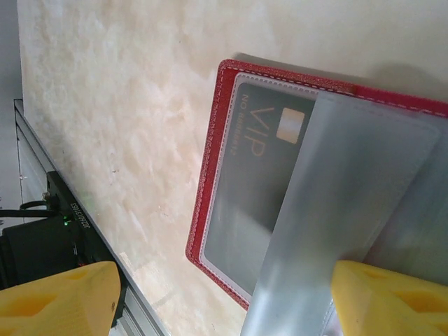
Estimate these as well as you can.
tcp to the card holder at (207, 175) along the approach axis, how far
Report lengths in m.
0.051 meters.
